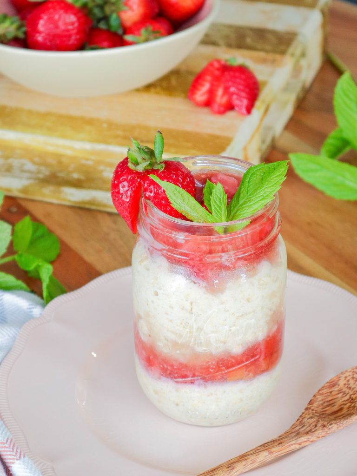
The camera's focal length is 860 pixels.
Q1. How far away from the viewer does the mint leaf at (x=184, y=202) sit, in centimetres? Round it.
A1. 41cm

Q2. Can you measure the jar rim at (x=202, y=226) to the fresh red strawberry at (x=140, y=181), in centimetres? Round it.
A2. 4cm

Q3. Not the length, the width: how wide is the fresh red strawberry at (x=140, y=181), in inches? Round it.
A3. 2in

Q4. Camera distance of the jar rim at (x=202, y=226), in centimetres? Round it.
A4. 42cm

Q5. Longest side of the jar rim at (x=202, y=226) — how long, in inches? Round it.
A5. 3in

